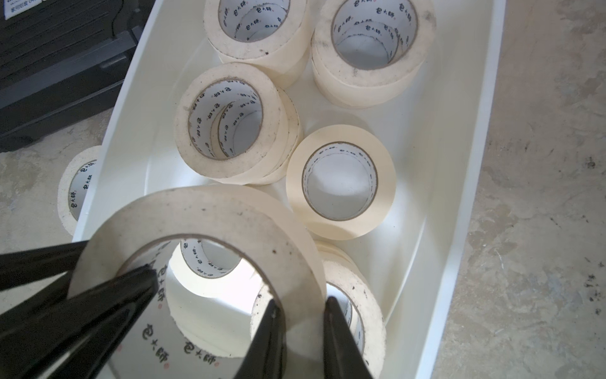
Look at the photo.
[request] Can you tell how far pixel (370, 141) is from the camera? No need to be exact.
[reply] Pixel (370, 141) is at a depth of 0.23 m.
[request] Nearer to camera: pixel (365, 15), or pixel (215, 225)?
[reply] From the camera's viewpoint, the closer of pixel (365, 15) and pixel (215, 225) is pixel (215, 225).
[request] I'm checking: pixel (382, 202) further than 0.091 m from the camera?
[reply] Yes
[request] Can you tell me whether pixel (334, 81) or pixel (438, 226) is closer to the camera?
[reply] Between pixel (334, 81) and pixel (438, 226), the lens is nearest to pixel (438, 226).
